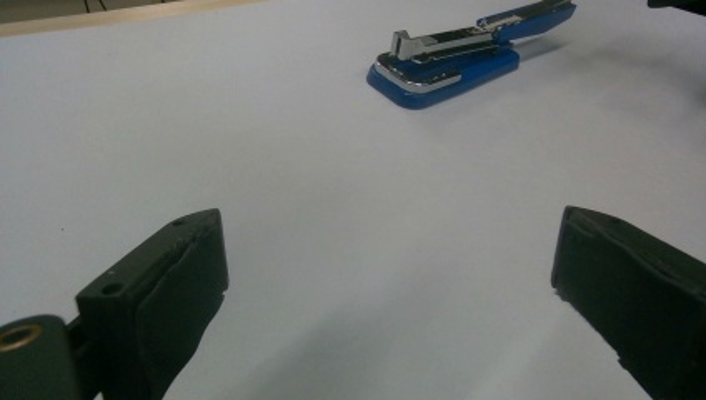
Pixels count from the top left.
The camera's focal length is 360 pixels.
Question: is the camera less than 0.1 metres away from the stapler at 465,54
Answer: no

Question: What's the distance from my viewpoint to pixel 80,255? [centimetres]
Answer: about 15.7 centimetres

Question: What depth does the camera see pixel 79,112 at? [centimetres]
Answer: about 22.5 centimetres

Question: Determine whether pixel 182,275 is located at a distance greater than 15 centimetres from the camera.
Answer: no

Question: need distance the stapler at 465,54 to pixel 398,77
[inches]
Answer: about 2.6 inches

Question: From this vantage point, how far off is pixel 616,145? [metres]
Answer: about 0.243 metres

